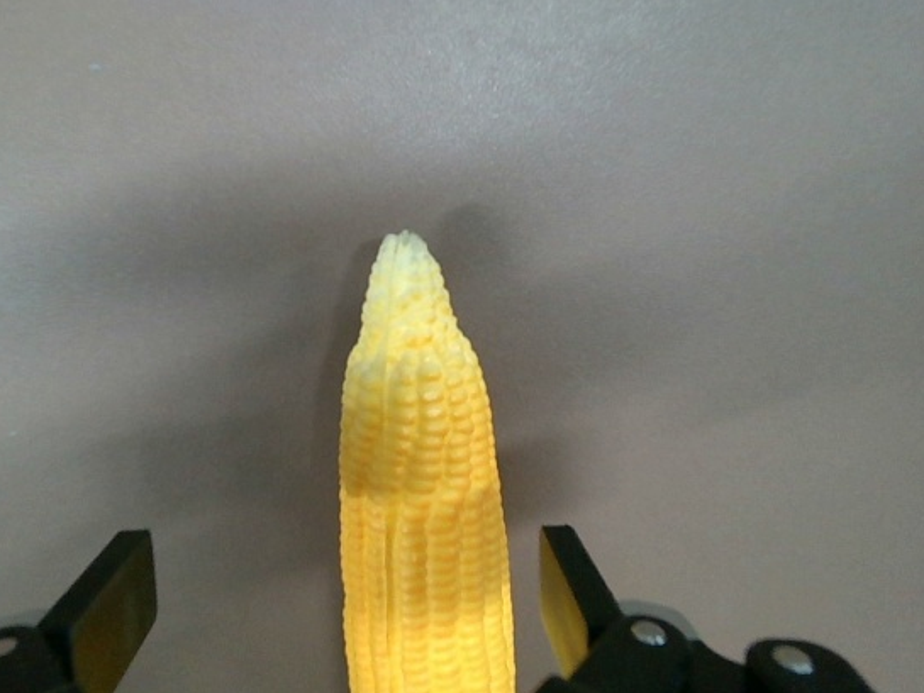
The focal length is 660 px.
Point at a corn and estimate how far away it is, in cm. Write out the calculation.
Pixel: (424, 549)
Opposite edges: (342, 472), (496, 465)
Size in pixels = sqrt((496 - 342)^2 + (472 - 465)^2) = 154 px
Real size: about 3.9 cm
Distance from the camera = focal length * real size / size in pixels = 660 * 3.9 / 154 = 16.7 cm
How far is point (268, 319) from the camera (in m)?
0.201
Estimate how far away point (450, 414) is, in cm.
15.6
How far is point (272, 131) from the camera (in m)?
0.188
